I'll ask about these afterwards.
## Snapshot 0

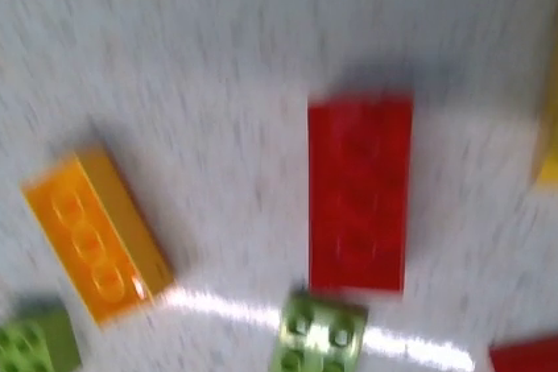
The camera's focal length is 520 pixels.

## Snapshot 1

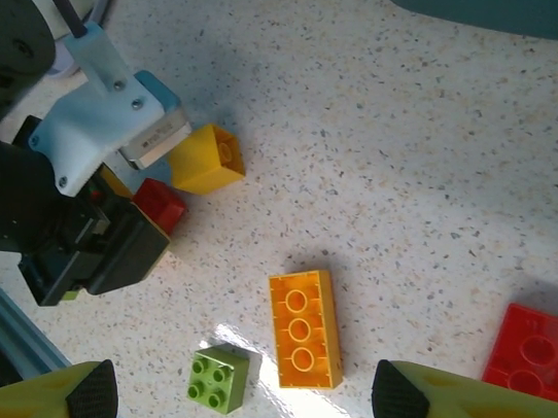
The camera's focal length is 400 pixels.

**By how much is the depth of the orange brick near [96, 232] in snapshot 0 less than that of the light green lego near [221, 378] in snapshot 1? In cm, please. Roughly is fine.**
5 cm

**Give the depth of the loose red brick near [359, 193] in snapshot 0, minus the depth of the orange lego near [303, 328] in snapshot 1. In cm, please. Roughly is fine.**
-6 cm

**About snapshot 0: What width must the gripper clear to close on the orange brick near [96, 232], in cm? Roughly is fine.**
4 cm

